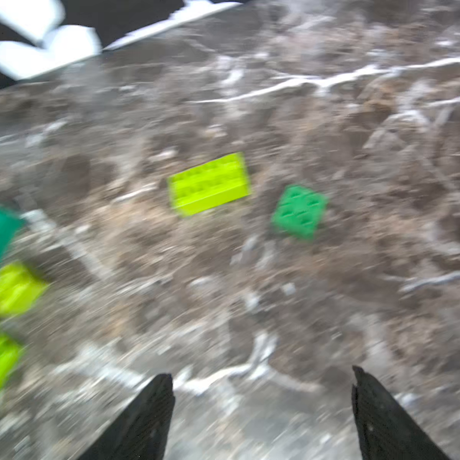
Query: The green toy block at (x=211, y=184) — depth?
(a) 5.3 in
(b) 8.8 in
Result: (b) 8.8 in
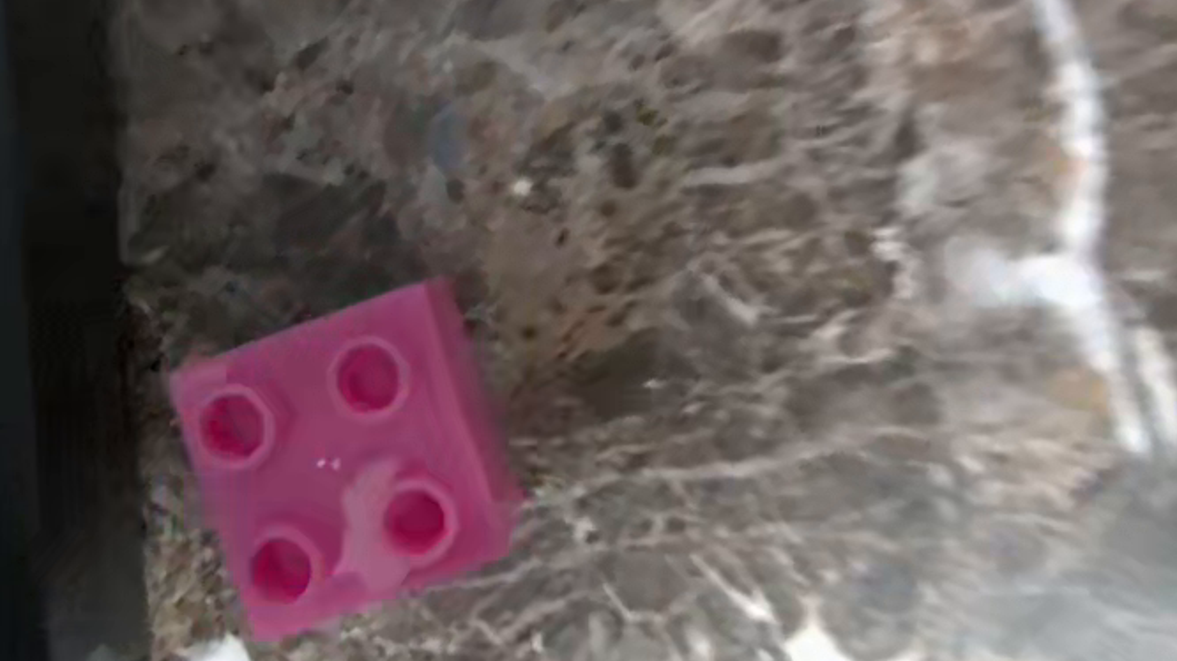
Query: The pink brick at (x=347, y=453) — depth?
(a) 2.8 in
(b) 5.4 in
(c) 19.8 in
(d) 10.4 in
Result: (b) 5.4 in
